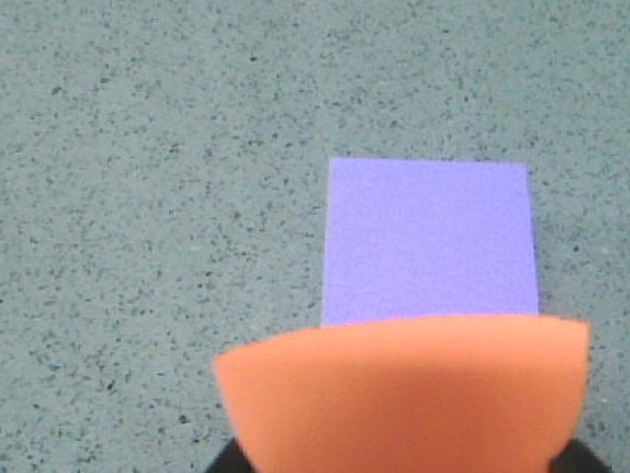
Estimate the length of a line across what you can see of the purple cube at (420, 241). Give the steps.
Real span ≈ 6.0 cm
Endpoints: (325, 241), (534, 241)
Apparent span = 534 − 325 = 209 px
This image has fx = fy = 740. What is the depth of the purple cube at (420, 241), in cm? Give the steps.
Distance = focal length × real span ÷ apparent span = 740 × 6.0 ÷ 209 = 21.2 cm
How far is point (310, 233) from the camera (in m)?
0.28
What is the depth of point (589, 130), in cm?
31.2
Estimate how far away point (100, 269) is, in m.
0.27
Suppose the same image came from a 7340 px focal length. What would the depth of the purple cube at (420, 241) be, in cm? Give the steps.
Distance = focal length × real span ÷ apparent span = 7340 × 6.0 ÷ 209 = 210.7 cm
